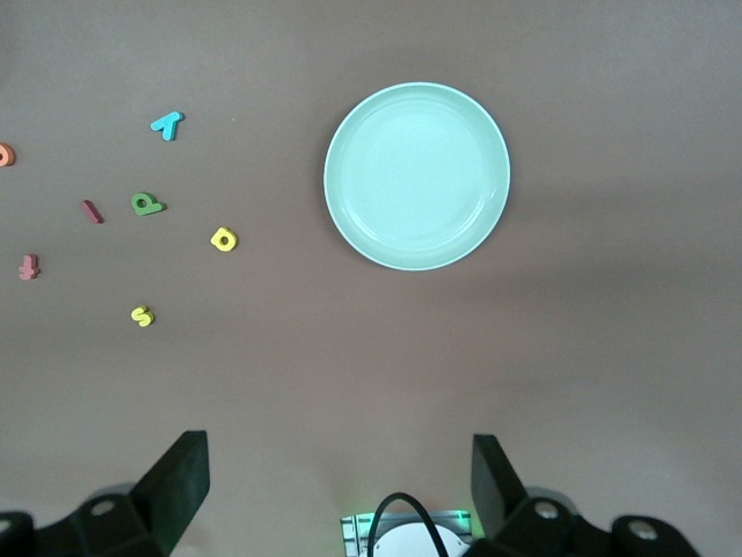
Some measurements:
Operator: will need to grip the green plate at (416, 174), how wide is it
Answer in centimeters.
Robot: The green plate at (416, 174): about 19.9 cm.
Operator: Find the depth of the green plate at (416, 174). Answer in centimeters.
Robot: 49.5 cm or so.
